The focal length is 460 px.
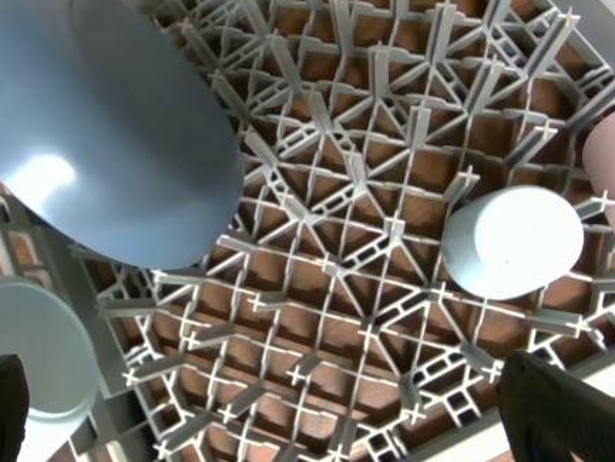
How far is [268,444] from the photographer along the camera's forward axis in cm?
37.3

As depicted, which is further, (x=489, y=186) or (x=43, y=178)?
(x=489, y=186)

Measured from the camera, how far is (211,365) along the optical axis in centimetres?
39.1

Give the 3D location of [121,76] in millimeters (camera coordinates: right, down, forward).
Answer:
(-88, -73, 209)

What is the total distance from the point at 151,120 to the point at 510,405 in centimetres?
18.7

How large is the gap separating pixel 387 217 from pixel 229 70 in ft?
0.635

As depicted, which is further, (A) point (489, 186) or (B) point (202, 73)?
(B) point (202, 73)

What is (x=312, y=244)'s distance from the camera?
38.7cm

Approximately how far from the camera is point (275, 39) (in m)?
0.367

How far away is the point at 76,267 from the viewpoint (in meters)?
0.405

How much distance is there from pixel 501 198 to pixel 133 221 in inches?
7.95

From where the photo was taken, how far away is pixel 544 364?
0.281ft

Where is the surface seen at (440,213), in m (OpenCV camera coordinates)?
(0.104, -0.014, 0.374)

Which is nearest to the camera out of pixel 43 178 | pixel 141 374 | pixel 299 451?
pixel 43 178

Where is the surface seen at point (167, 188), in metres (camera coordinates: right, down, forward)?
(-0.067, -0.020, 0.215)

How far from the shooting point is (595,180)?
1.026 feet

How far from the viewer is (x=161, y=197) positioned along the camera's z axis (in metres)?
0.214

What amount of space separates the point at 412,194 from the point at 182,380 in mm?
249

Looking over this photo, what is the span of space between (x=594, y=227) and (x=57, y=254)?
0.426 m

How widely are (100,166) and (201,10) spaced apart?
0.301 meters

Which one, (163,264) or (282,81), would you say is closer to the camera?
(163,264)

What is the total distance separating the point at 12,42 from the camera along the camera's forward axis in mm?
181

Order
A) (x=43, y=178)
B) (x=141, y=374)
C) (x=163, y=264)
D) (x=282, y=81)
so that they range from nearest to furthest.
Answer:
(x=43, y=178)
(x=163, y=264)
(x=141, y=374)
(x=282, y=81)
